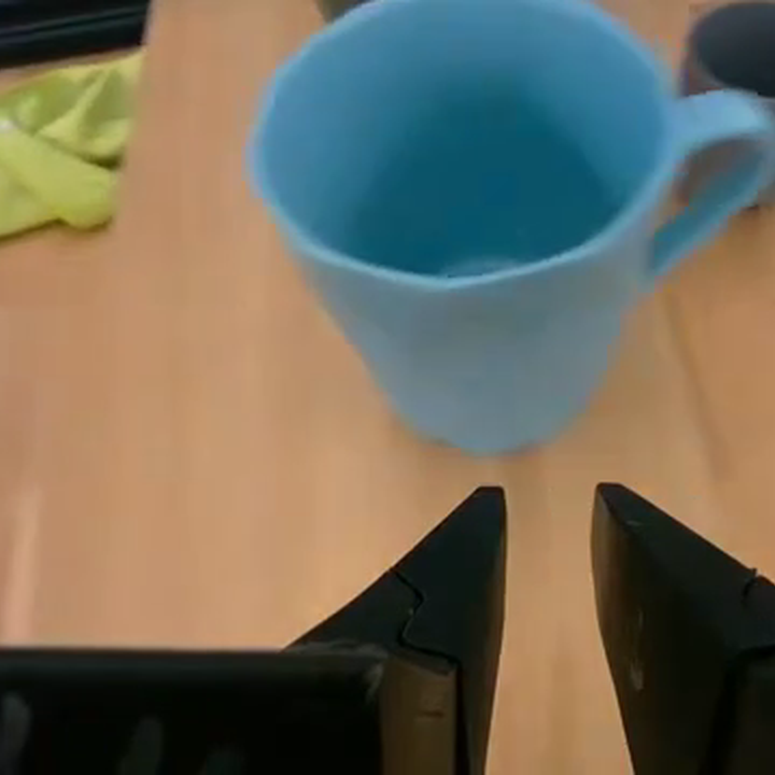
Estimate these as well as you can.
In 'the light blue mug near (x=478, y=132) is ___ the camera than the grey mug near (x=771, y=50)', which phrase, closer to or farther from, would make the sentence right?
Closer to.

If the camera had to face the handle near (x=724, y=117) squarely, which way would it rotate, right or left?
Right.

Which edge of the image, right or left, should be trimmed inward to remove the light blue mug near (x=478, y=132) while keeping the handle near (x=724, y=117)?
Left.

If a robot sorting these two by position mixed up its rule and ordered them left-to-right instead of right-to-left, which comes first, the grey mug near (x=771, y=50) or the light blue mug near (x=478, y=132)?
The light blue mug.

